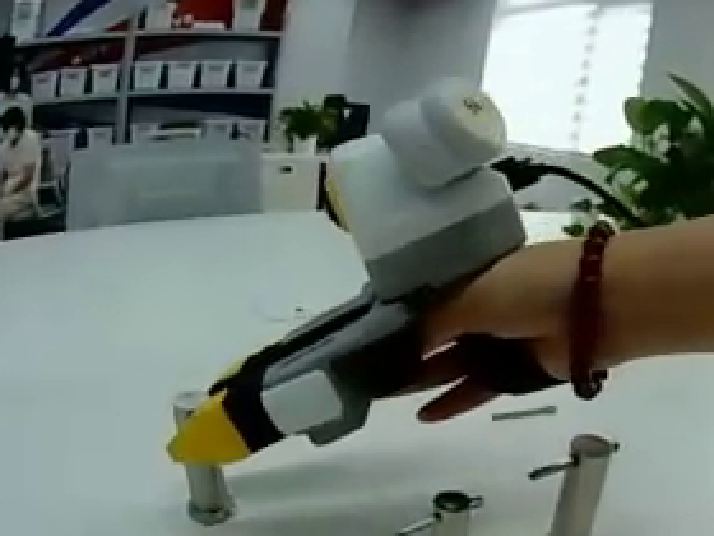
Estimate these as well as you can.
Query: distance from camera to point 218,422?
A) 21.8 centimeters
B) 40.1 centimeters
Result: A) 21.8 centimeters
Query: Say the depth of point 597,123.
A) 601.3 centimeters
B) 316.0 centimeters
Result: B) 316.0 centimeters
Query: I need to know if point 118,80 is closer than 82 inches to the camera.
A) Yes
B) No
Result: B) No
